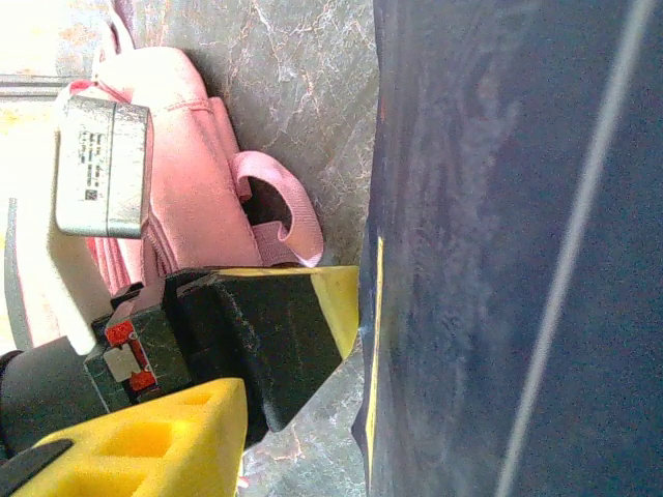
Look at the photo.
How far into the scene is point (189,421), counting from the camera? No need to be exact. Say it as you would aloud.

seventy millimetres

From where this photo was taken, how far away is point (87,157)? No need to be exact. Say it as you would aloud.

one hundred twenty-four millimetres

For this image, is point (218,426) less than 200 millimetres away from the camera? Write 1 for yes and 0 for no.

1

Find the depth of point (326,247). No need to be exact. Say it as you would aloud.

one hundred ninety-nine millimetres

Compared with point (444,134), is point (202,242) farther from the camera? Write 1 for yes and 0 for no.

1

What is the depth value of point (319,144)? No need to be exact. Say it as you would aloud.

one hundred eighty-four millimetres

